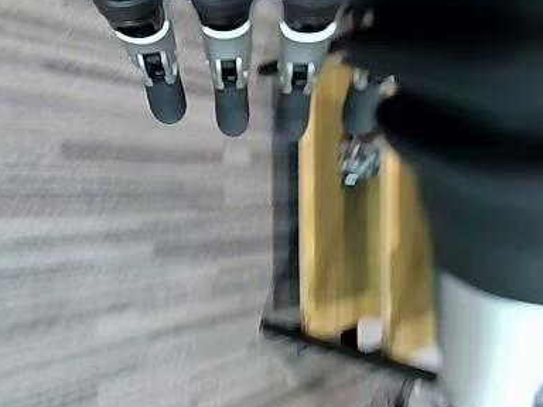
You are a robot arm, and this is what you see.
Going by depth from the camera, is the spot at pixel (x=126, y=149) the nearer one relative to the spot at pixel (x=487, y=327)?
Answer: no
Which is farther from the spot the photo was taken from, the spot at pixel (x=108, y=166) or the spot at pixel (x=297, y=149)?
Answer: My answer is the spot at pixel (x=297, y=149).
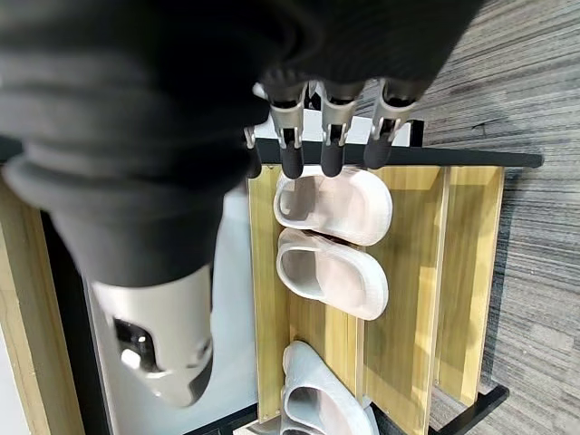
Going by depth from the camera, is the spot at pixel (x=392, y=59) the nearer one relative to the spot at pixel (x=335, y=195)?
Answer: yes
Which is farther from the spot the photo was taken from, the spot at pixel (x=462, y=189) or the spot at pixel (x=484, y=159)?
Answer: My answer is the spot at pixel (x=462, y=189).
